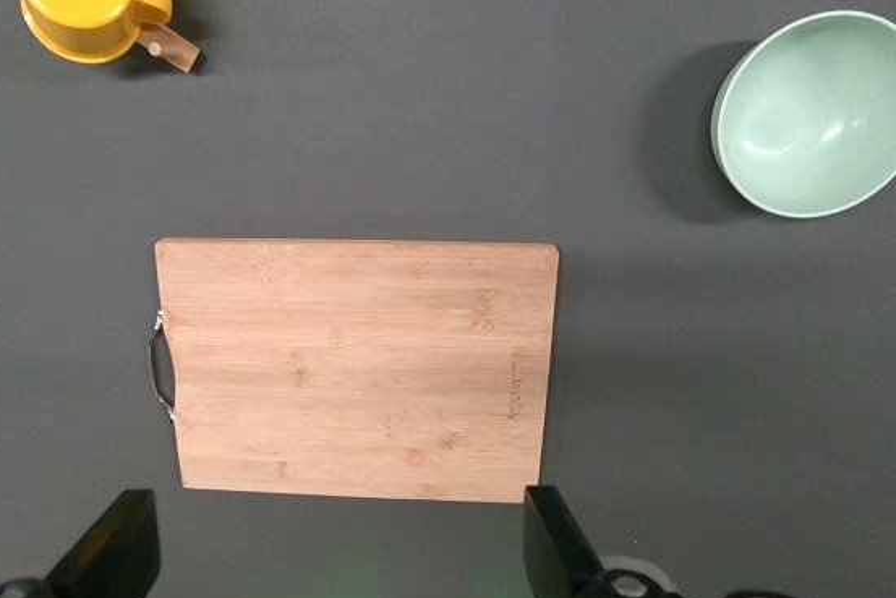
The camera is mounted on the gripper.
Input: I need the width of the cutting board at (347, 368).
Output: 32.4 centimetres
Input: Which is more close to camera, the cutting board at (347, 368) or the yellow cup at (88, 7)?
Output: The yellow cup
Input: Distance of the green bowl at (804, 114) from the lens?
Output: 45.7 centimetres
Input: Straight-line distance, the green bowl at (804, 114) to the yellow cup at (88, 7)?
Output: 49.7 centimetres
